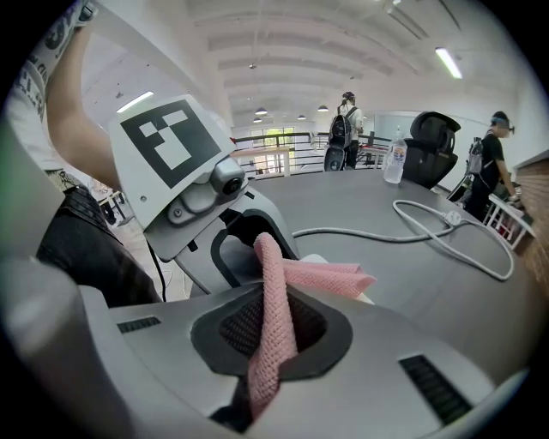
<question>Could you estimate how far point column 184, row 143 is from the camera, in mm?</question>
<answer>69</answer>
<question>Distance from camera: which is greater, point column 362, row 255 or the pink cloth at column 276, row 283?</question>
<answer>point column 362, row 255</answer>
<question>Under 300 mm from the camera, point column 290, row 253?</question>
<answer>Yes</answer>
